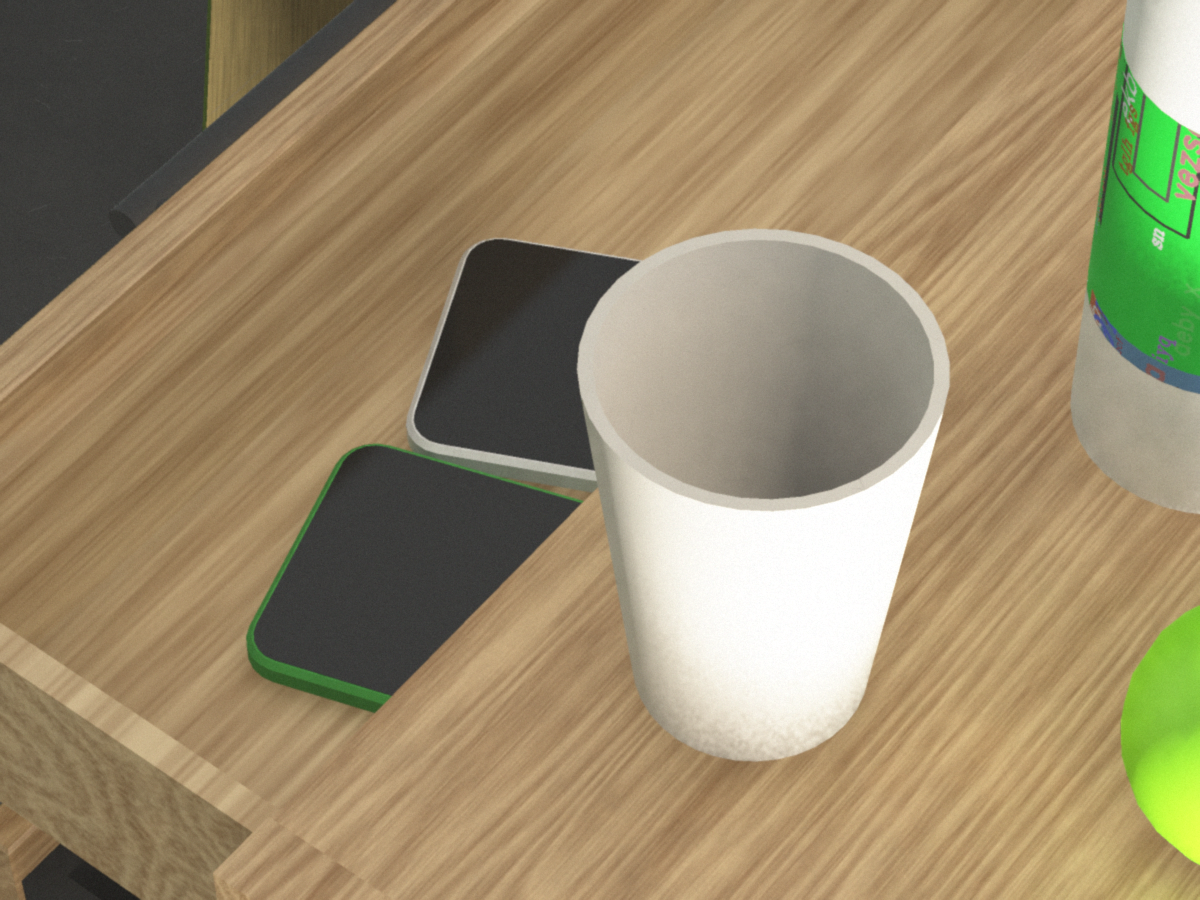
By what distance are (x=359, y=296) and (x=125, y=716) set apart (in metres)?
0.18

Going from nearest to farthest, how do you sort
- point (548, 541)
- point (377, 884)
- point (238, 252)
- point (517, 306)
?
point (377, 884)
point (548, 541)
point (238, 252)
point (517, 306)

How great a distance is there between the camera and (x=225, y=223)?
3.009 feet

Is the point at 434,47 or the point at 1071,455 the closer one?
the point at 1071,455

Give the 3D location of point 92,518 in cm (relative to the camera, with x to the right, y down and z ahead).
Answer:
(-12.5, 1.7, 91.8)

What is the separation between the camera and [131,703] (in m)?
0.91

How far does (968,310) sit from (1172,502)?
0.235 feet

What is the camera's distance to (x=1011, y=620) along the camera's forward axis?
805 mm

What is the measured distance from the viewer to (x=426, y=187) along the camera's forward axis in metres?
0.98

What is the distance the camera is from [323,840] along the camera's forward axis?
2.527 feet

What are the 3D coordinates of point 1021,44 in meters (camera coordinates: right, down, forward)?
(0.119, -0.115, 1.056)

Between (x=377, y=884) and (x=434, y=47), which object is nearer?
(x=377, y=884)

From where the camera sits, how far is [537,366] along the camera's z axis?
970mm

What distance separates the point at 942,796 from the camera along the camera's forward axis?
0.78 meters

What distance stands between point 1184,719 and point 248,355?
302 mm

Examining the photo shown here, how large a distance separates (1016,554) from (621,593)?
0.10m

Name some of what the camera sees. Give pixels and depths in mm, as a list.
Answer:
- cup (758, 417): 777 mm

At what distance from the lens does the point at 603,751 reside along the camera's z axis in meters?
0.78
